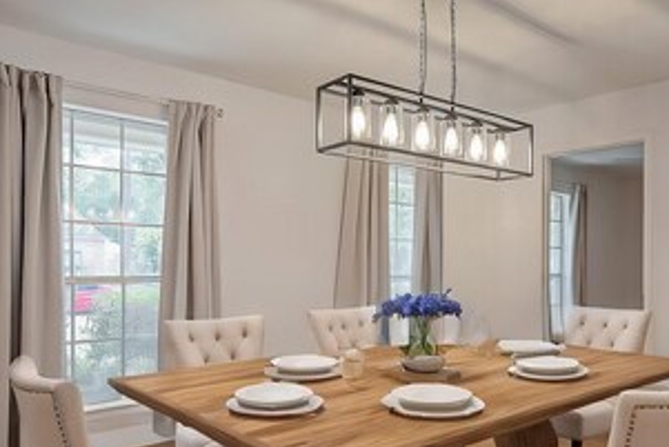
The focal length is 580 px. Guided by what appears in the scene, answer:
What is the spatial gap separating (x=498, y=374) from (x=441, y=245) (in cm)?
339

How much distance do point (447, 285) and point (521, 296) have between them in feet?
2.77

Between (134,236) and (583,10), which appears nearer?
(583,10)

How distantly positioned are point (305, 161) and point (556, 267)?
141 inches

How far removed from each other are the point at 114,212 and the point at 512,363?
9.32 feet

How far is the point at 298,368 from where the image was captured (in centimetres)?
220

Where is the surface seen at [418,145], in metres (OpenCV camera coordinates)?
(0.37, -0.32, 2.46)

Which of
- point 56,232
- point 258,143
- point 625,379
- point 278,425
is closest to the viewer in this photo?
point 278,425

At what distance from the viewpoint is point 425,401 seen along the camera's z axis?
1.65m

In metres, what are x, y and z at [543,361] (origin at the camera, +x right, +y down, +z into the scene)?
(0.84, 0.55, 2.21)

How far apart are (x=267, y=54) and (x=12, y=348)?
229cm

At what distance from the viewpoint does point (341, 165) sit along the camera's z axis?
4.93m

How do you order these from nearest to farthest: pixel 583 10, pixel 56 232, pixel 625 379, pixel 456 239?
pixel 625 379 < pixel 583 10 < pixel 56 232 < pixel 456 239

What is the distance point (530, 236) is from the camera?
15.8 ft

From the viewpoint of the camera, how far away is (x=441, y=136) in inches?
105

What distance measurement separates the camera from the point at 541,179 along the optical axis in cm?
480

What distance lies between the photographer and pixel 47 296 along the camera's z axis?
3.57 meters

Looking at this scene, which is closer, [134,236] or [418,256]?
[134,236]

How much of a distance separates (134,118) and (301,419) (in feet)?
9.75

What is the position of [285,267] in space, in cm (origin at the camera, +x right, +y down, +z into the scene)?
(-36, 37, 463)

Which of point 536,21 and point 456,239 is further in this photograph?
point 456,239

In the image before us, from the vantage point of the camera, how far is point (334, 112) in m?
4.46

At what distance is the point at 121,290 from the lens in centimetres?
405
